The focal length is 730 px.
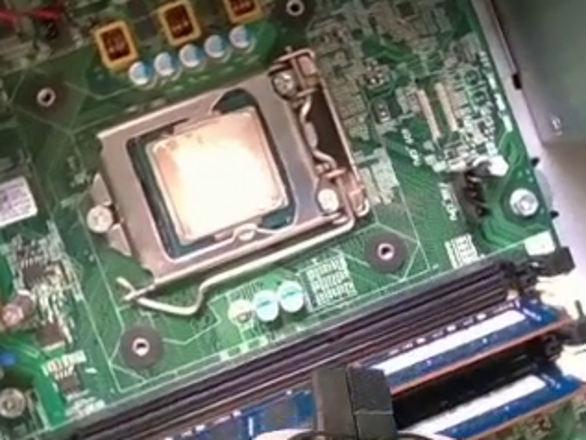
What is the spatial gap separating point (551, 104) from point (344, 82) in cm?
6.0

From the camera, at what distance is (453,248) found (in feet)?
0.710

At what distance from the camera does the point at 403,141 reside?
8.39 inches

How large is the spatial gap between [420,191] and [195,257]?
6.8 centimetres

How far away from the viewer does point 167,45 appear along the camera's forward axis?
20.5 cm

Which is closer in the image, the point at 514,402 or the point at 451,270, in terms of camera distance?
the point at 514,402

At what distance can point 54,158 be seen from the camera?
0.205 m

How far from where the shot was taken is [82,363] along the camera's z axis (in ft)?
0.685

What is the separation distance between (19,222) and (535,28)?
155 mm

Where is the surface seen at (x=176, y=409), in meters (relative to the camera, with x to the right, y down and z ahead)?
(-0.032, 0.052, 0.206)

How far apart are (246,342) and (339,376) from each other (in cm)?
5.8

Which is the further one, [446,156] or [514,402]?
[446,156]

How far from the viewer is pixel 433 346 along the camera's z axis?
0.193 metres

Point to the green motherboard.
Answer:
(67, 91)

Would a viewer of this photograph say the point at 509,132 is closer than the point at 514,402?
No

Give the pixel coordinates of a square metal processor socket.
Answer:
(220,174)

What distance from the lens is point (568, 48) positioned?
18.8cm

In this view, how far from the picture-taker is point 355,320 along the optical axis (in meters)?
0.209

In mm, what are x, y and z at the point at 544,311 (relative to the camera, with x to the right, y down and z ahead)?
(66, 24, 195)
